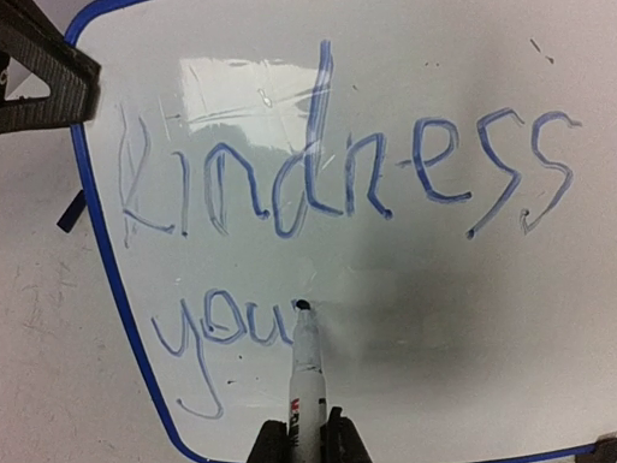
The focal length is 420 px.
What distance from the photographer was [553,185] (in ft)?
0.381

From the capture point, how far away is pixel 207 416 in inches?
6.68

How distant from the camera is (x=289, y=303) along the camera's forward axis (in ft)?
0.467

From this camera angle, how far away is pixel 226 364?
0.513 feet

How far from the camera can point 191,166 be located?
0.127m

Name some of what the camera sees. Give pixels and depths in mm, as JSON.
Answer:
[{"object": "white marker", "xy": [308, 379], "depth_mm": 108}]

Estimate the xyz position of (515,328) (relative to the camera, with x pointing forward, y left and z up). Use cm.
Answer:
(13.7, -7.6, -3.6)

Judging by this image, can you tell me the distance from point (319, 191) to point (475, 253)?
0.055 m

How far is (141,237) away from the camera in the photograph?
0.139 m

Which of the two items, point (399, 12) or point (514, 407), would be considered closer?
point (399, 12)

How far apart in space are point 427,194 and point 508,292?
0.047m

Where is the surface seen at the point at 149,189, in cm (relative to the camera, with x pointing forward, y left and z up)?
(13.2, 5.3, 1.4)

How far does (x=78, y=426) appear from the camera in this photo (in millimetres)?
222

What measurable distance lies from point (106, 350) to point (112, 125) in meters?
0.188

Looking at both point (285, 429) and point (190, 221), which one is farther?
point (190, 221)

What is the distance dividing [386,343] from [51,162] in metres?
0.401

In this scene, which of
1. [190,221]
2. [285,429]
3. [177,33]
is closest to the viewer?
[285,429]

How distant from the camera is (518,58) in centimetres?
10.3
